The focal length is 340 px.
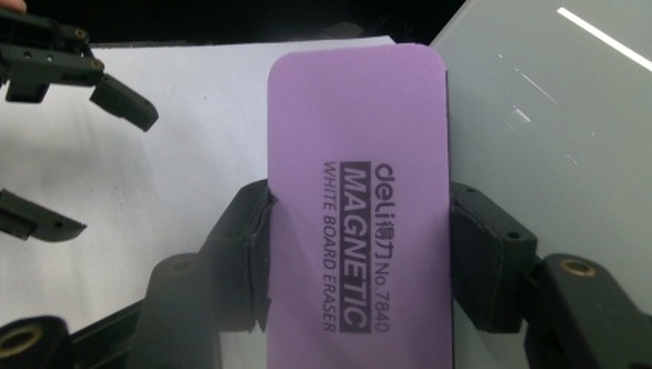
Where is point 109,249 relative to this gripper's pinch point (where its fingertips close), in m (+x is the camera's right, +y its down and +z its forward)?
(-0.155, 0.038, 0.112)

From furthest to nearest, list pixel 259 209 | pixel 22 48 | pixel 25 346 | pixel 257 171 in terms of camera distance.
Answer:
pixel 257 171 > pixel 22 48 > pixel 259 209 > pixel 25 346

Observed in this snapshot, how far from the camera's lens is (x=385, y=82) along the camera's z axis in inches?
3.46

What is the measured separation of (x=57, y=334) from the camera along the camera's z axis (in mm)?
53

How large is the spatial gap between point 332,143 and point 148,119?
0.631ft

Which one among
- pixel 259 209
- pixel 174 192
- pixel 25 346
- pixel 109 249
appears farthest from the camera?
pixel 174 192

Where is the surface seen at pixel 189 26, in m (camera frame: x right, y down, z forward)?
(-0.474, -0.550, 1.163)

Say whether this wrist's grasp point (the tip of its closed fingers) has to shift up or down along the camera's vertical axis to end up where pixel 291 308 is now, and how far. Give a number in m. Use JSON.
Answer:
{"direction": "down", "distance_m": 0.027}

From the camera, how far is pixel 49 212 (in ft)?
0.538

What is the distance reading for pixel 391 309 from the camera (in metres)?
0.086

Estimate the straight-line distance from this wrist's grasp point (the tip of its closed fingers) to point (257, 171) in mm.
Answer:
192

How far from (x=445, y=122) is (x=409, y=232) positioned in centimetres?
3.0

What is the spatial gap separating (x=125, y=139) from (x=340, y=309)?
10.57 inches

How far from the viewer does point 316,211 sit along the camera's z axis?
0.294ft

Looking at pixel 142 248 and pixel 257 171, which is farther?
pixel 257 171

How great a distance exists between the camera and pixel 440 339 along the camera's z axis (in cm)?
8.4

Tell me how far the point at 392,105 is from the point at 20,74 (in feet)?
0.704

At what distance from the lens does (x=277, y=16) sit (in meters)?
1.278

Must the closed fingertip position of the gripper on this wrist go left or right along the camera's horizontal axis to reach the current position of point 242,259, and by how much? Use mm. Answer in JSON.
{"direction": "left", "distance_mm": 26}

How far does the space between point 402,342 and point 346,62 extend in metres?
0.075

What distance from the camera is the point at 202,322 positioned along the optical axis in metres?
0.053

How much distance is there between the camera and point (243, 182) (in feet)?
0.923

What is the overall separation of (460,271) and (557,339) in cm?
2.4

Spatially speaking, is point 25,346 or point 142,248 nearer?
point 25,346

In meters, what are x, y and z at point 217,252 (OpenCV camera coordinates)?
(-0.023, 0.014, 0.070)

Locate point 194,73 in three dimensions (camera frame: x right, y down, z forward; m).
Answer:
(-0.137, -0.116, 0.349)

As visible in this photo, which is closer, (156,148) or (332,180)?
(332,180)
